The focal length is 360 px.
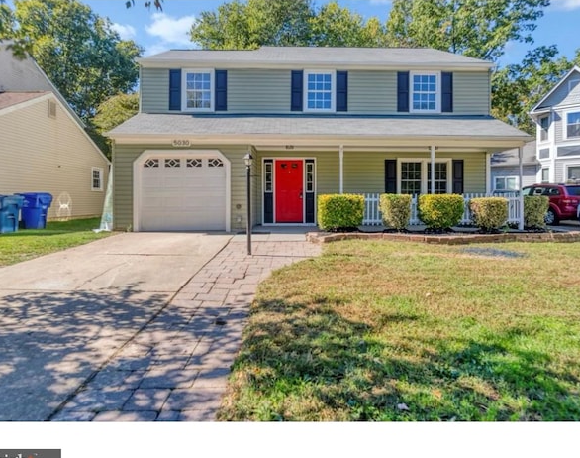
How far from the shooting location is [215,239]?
8633mm

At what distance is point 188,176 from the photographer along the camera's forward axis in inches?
399

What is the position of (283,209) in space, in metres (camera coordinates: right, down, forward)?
(-0.21, -0.63, 11.75)

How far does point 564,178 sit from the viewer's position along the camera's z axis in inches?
805

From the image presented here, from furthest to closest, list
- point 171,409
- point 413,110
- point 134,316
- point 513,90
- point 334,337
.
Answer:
point 513,90 → point 413,110 → point 134,316 → point 334,337 → point 171,409

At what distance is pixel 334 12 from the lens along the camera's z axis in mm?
22754

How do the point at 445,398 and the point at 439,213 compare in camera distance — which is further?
the point at 439,213

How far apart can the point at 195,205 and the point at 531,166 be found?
912 inches

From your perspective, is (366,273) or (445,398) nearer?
(445,398)

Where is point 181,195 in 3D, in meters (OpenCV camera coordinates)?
(-3.04, -0.93, 10.16)

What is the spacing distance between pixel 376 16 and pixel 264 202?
1905 centimetres

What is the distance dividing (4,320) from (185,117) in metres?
8.74

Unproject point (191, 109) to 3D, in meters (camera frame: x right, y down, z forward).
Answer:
(-3.14, -3.81, 11.55)

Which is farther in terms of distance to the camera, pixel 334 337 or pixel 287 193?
pixel 287 193

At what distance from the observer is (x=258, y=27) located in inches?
865

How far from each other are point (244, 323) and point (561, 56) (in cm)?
2739

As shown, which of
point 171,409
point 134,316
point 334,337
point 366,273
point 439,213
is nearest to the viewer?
point 171,409

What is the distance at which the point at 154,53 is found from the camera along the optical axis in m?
12.2

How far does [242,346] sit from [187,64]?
10849 millimetres

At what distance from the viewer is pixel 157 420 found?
1.99 meters

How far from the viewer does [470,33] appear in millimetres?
19642

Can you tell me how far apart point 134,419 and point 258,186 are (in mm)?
9727

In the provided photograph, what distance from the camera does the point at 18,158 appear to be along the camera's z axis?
12.6 metres
